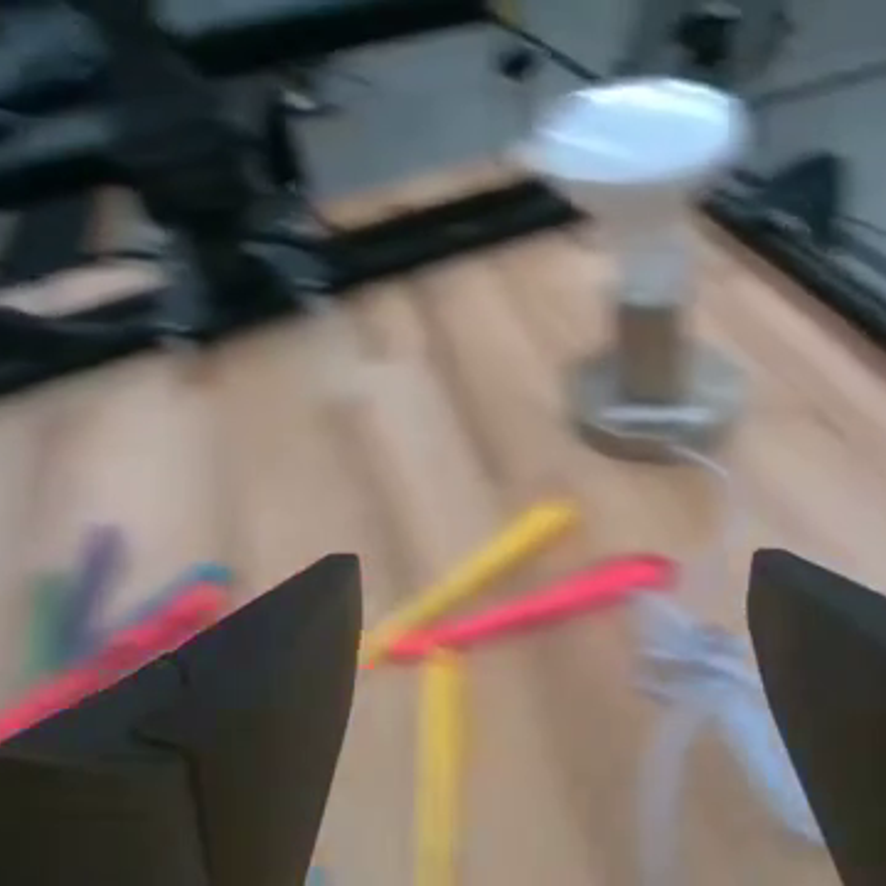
> How far should the hand move laterally to line up with the pink-red marker at pixel <631, 574>?
right 5.7 centimetres
> How much approach distance remains between the fingertips and the pink-red marker at pixel <631, 574>?
approx. 23.0 centimetres
